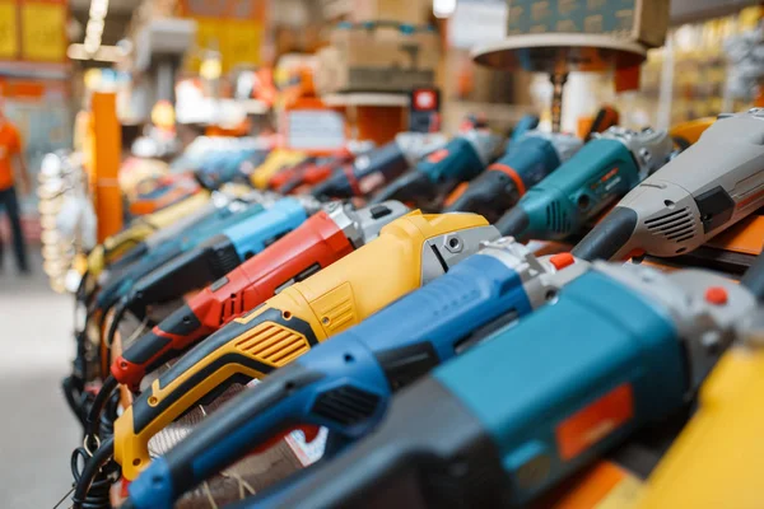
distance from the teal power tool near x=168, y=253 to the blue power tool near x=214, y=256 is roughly 0.20 metres
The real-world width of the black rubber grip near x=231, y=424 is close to 0.04 metres.
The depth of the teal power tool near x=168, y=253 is 1.64 metres.
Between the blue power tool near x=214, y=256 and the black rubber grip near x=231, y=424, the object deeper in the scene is the blue power tool.
